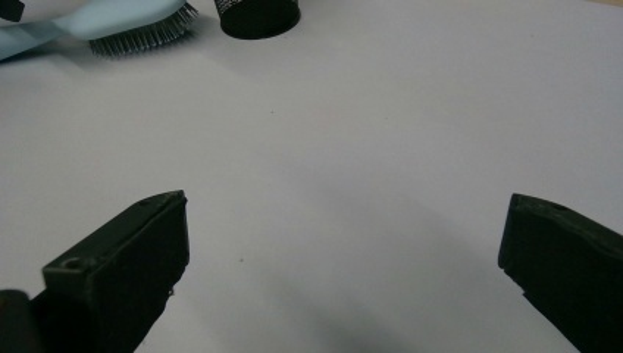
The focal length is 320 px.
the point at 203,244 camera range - 17 cm
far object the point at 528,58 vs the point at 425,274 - the point at 528,58
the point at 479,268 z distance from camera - 15 cm
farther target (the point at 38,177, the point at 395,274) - the point at 38,177
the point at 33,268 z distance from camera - 18 cm
